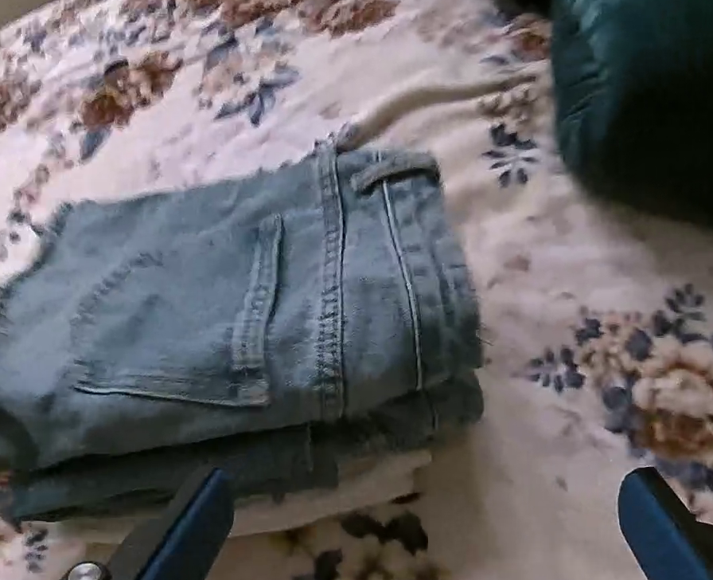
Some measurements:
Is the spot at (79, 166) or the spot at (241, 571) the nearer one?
the spot at (241, 571)
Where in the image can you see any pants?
(238, 311)
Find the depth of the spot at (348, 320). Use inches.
9.3 in
